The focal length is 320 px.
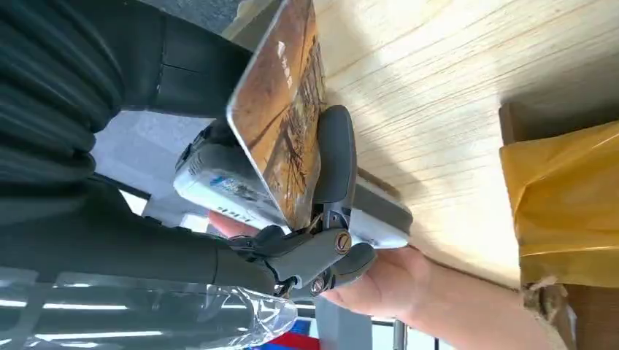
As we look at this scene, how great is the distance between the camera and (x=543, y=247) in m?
0.088

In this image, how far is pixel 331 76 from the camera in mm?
132

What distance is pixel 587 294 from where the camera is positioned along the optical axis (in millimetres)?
97

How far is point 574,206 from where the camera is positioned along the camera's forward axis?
86 millimetres

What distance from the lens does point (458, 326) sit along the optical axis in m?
0.270

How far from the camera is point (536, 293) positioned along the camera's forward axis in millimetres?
86

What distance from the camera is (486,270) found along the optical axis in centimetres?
29.5
